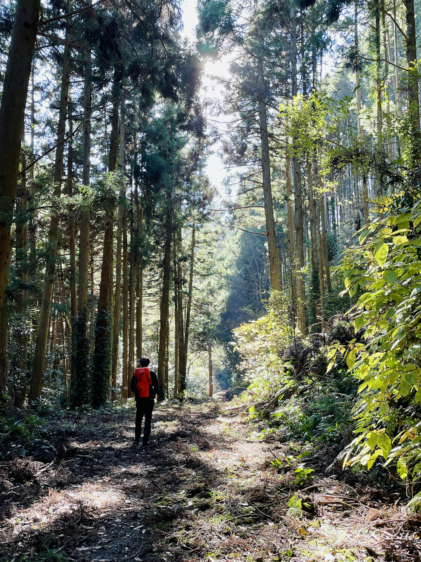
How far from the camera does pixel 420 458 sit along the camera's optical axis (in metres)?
2.28

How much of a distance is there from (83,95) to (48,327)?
31.9 ft

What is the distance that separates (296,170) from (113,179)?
6.89 metres

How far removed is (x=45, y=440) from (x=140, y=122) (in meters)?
17.2

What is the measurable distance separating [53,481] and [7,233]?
3747 millimetres

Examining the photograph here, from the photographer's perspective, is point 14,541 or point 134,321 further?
point 134,321

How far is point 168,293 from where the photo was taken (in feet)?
66.1

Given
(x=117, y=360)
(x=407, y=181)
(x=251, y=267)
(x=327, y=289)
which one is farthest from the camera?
(x=251, y=267)

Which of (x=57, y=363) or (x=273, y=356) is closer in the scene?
(x=273, y=356)

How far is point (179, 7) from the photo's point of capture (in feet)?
27.1

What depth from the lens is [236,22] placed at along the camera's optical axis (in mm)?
13578

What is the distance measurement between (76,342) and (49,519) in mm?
10511

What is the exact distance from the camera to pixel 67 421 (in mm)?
9461

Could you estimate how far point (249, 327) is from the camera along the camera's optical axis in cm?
1110

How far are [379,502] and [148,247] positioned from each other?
17352 mm

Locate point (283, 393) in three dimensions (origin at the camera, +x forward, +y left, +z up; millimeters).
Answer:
(7832, -1548, -2402)

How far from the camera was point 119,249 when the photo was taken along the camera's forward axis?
59.8ft

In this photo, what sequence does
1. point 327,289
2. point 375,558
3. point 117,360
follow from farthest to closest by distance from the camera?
point 117,360 → point 327,289 → point 375,558

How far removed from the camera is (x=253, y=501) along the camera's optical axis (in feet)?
13.1

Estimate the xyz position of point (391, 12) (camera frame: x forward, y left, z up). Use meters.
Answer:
(13.69, -6.74, 9.97)

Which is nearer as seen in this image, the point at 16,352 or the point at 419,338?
the point at 419,338

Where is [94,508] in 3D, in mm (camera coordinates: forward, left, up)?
(4004, 1267, -2471)

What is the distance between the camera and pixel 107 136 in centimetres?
1970
